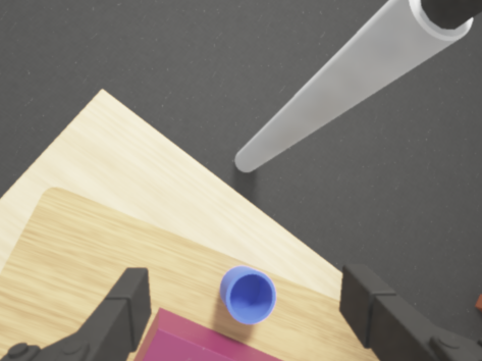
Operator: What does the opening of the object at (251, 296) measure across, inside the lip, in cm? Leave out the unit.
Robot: 3.6
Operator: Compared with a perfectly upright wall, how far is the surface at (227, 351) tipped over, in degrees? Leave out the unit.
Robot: 0
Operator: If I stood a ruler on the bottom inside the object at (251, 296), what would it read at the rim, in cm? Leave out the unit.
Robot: 2.9
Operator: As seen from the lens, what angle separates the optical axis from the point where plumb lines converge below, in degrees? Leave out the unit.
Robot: 18
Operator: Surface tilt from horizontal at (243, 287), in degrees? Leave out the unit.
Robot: 0
